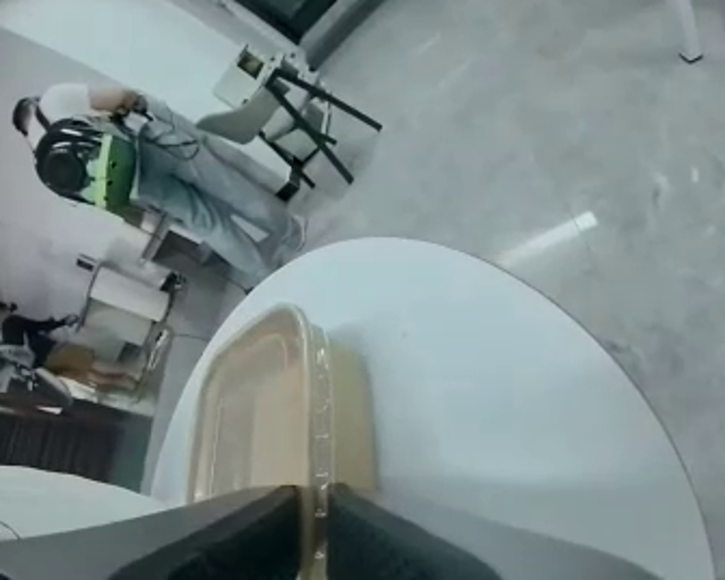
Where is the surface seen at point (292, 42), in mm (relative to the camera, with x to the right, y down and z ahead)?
(-824, -3346, 3794)

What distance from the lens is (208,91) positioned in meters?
2.03

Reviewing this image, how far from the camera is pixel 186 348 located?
230.6 centimetres

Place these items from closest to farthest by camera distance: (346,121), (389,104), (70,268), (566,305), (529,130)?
(566,305) < (529,130) < (389,104) < (346,121) < (70,268)

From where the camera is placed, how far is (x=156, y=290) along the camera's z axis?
2.85m

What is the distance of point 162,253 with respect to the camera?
228.6 centimetres

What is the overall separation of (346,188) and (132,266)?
2.51m

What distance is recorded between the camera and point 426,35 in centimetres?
204.8

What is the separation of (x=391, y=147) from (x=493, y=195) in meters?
0.79

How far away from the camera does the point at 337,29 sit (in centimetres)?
347.8

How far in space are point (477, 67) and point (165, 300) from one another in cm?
317.7

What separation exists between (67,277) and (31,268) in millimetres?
488

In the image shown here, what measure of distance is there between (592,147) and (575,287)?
0.48 meters

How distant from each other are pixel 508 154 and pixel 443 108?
574 millimetres

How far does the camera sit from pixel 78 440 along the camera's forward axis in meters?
2.98

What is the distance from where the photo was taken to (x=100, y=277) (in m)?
2.44

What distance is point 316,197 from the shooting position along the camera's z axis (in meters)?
2.11

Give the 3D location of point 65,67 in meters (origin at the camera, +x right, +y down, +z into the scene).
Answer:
(-1.677, -1.401, 1.280)

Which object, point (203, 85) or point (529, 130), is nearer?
point (529, 130)

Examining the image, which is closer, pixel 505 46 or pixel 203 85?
pixel 505 46

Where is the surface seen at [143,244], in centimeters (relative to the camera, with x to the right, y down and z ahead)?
(-205.5, -47.8, 267.5)

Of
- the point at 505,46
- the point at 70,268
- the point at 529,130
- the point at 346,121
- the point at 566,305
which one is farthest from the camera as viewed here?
the point at 70,268

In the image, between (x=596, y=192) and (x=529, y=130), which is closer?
(x=596, y=192)
